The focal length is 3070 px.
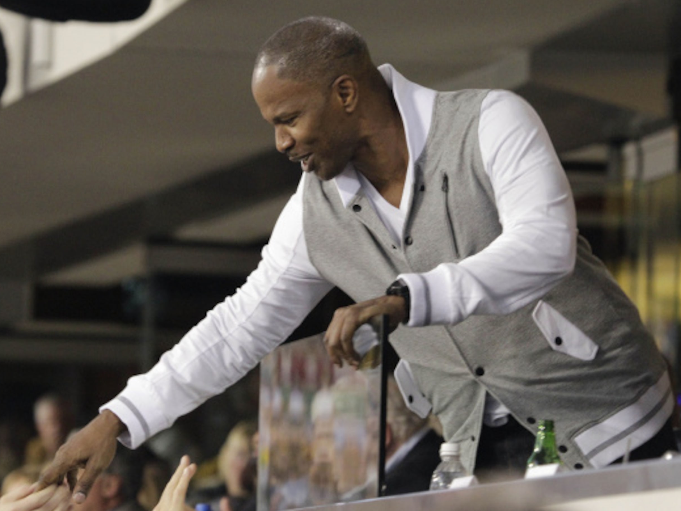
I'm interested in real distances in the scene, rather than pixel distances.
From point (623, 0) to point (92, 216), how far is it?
35.7 feet

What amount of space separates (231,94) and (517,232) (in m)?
9.80

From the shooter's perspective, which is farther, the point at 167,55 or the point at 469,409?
the point at 167,55

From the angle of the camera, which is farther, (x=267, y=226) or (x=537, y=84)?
(x=267, y=226)

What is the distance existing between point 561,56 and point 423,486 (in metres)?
7.42

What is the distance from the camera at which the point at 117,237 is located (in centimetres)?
2308

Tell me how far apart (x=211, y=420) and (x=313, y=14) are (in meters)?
3.50

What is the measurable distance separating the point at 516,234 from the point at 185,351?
4.50 ft

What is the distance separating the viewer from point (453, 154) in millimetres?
5365

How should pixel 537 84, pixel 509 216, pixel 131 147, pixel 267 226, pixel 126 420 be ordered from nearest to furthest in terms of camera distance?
pixel 509 216
pixel 126 420
pixel 537 84
pixel 131 147
pixel 267 226

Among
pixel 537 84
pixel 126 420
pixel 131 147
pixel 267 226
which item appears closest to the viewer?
pixel 126 420

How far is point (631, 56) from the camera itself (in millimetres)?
13173

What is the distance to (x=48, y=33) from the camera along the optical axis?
1457cm

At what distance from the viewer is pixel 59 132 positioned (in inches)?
647

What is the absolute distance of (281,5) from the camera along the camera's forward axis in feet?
38.3

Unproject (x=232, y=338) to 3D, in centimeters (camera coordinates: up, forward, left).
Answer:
(-16, 607, 21)

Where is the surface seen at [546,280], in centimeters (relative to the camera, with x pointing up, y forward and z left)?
(-4, 487, -33)

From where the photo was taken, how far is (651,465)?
3.44 metres

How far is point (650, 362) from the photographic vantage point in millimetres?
5621

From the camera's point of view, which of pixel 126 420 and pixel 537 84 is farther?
pixel 537 84

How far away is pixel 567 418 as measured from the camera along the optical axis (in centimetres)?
551

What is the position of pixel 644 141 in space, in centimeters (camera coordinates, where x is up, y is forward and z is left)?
(54, 1456, -144)

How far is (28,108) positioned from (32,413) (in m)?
18.8
